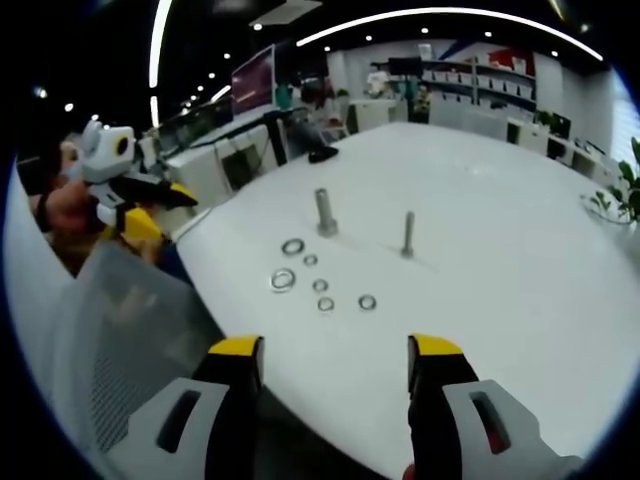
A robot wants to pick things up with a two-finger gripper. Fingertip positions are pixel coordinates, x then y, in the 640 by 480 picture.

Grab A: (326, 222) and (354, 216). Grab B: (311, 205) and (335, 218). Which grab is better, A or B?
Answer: B

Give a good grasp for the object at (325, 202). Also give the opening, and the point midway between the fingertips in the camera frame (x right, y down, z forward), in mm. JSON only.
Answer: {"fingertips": [[312, 216], [338, 207]], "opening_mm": 38, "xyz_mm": [-1, -46, 292]}

